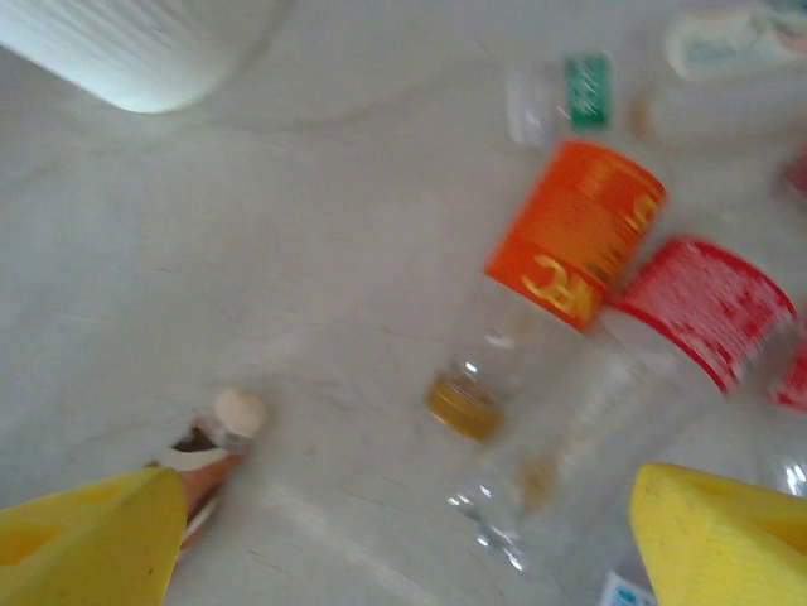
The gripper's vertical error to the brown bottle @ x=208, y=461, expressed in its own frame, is 13.8 cm down.
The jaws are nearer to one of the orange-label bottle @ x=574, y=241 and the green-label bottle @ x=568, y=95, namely the orange-label bottle.
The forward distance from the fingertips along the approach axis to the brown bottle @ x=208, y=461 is 15.1 cm.
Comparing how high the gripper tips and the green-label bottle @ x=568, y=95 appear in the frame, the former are lower.
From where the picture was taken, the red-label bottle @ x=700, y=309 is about 20.2 cm away.
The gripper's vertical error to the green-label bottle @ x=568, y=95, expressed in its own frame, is 5.8 cm up.
